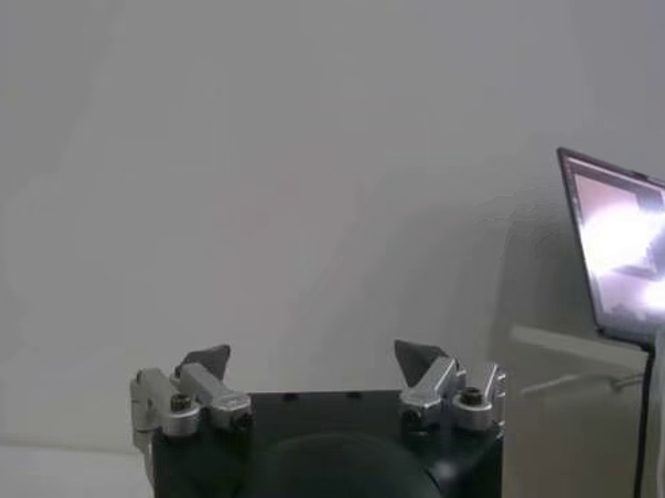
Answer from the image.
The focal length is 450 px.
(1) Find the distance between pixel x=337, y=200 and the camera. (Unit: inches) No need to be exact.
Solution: 24
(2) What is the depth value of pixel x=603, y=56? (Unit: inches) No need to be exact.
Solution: 30
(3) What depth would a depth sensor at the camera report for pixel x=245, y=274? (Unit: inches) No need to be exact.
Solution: 22
